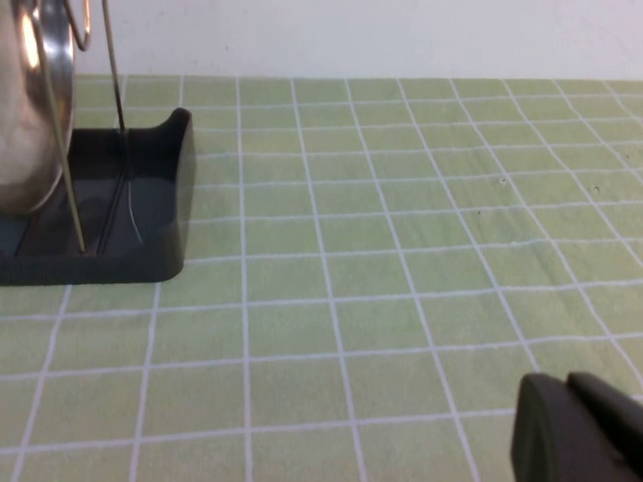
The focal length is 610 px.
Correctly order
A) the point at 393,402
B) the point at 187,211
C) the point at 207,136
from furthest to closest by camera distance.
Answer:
the point at 207,136 → the point at 187,211 → the point at 393,402

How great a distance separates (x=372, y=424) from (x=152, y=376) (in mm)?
112

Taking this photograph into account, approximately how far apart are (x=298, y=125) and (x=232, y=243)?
15.7 cm

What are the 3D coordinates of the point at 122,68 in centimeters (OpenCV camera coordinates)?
(-17.8, -16.7, 55.3)

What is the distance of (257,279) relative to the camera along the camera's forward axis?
1.193 feet

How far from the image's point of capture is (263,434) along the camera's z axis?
0.288m

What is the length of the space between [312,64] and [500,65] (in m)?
0.176

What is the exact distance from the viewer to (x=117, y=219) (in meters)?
0.404

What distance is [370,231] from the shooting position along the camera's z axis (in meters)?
0.403

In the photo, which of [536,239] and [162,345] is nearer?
[162,345]

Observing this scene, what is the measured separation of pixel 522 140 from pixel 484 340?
9.00 inches

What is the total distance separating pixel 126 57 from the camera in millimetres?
547

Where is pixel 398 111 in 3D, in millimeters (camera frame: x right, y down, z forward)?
(68, -123, 526)

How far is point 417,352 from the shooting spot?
1.080 ft

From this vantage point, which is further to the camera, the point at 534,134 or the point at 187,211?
the point at 534,134

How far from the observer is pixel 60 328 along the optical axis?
0.328 m

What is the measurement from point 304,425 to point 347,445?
0.073ft

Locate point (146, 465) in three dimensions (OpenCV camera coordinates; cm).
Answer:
(-7.7, 9.4, 27.3)

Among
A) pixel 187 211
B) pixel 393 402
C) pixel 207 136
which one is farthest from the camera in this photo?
pixel 207 136

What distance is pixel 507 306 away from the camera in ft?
1.178

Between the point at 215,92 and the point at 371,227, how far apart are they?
8.58 inches

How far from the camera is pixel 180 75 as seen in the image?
21.89 inches

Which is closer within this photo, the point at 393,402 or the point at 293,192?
the point at 393,402
